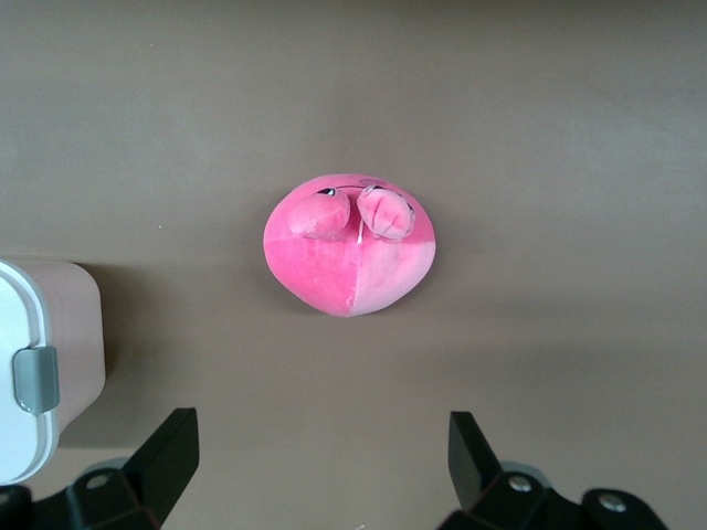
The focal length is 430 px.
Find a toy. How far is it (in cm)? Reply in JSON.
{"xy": [349, 237], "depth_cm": 40.0}
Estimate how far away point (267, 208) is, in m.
0.54
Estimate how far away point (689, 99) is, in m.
0.52
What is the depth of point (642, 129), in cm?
52.3
